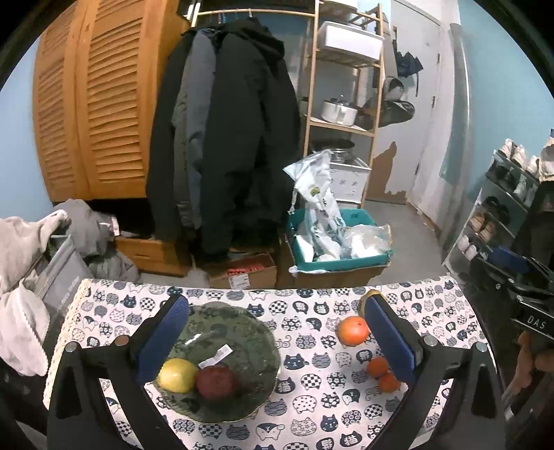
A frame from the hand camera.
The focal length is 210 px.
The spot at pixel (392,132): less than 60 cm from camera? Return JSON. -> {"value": false}
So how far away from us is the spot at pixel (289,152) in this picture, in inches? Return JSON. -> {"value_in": 24.8}
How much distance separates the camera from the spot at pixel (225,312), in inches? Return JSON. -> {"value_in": 16.6}
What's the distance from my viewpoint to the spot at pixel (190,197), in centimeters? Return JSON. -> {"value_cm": 58.1}
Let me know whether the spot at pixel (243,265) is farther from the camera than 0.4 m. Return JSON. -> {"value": true}
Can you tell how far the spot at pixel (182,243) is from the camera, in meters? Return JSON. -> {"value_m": 0.867}
